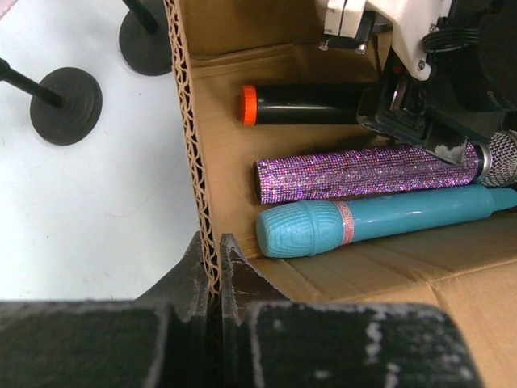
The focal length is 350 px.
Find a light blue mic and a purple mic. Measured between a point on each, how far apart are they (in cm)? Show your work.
Light blue mic: pixel (305, 228), depth ≈ 26.1 cm
Purple mic: pixel (376, 170), depth ≈ 27.5 cm
Gap across the image ≈ 7.5 cm
Depth gap = 27.5 − 26.1 = 1.4 cm
Straight-line distance = √(gap across the image² + depth gap²) = √(7.5² + 1.4²) = 7.6 cm
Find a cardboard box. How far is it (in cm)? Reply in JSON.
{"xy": [479, 268], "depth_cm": 20.5}
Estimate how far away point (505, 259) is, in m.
0.210
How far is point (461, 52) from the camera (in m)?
0.182
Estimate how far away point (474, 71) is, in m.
0.183
